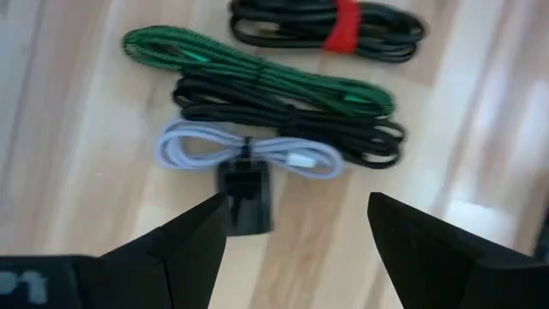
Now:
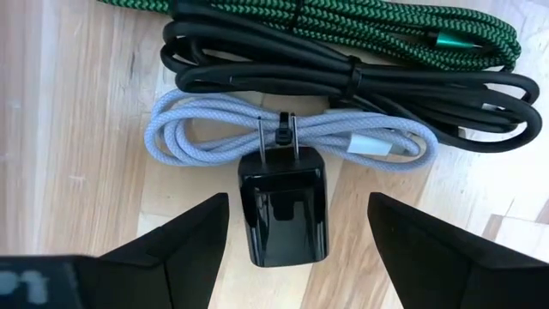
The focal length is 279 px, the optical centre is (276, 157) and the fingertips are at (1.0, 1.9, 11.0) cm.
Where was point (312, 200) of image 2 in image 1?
[262, 191]
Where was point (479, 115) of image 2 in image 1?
[369, 144]
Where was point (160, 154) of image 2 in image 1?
[164, 160]
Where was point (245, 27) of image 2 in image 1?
[226, 84]
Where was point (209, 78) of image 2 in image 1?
[202, 112]
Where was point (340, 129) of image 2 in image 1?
[282, 148]
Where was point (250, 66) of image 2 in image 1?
[228, 106]
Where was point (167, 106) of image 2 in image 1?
[171, 128]
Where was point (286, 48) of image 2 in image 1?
[250, 97]
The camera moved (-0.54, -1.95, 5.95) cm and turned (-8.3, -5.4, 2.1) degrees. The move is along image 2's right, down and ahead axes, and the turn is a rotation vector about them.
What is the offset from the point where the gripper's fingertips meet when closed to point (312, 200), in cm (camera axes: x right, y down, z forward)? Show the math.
In image 1: (262, 191)
Lens distortion: small
Without the rotation = (262, 191) rotated by (8.3, 5.4, -2.1) degrees = (289, 150)
Disparity in y = 150 - 200 = -50 px
Pixels from centre = 150 - 157 = -7 px
Depth = (focal length × move down - pixels from centre × move ahead) / disparity = (279 × (-1.95) - (-7) × 5.95) / (-50) = (-544.05 - (-41.65)) / (-50) = -502.4 / (-50) = 10.0 cm
Right of the camera = (x - centre x) × depth / focal length = (312 - 276) × 10.0 / 279 = 1.3 cm
Down from the camera = (y - centre y) × depth / focal length = (200 - 157) × 10.0 / 279 = 1.5 cm
Offset = (right, down, depth) - fingertips = (1.3, 1.5, 10.0) - (1.0, 1.9, 11.0) = (0.3, -0.4, -1.0) cm
Between the fingers? yes
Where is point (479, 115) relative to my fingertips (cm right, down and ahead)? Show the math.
In image 1: (369, 144)
Lens distortion: small
Without the rotation = (369, 144) rotated by (8.3, 5.4, -2.1) degrees = (400, 98)
Disparity in x = 400 - 479 = -79 px
Pixels from centre = 400 - 276 = 124 px
Depth = (focal length × move right - pixels from centre × move ahead) / disparity = (279 × (-0.54) - 124 × 5.95) / (-79) = (-150.66 - 737.8) / (-79) = -888.46 / (-79) = 11.2 cm
Right of the camera = (x - centre x) × depth / focal length = (479 - 276) × 11.2 / 279 = 8.1 cm
Down from the camera = (y - centre y) × depth / focal length = (115 - 157) × 11.2 / 279 = -1.7 cm
Offset = (right, down, depth) - fingertips = (8.1, -1.7, 11.2) - (1.0, 1.9, 11.0) = (7.1, -3.6, 0.2) cm
Between the fingers? no
